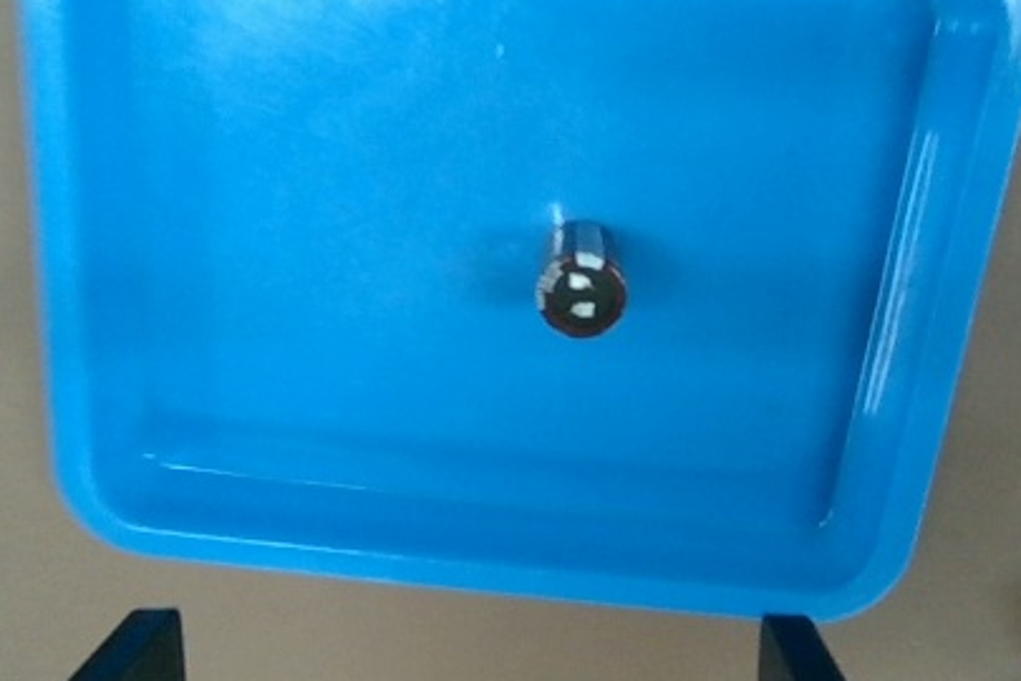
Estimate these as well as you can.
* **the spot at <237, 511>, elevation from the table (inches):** 0.7
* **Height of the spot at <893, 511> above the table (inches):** 1.2
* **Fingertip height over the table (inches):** 8.8
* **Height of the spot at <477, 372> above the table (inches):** 0.0
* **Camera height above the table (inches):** 14.1
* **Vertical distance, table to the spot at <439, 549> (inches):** 1.0
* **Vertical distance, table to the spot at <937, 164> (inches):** 0.6
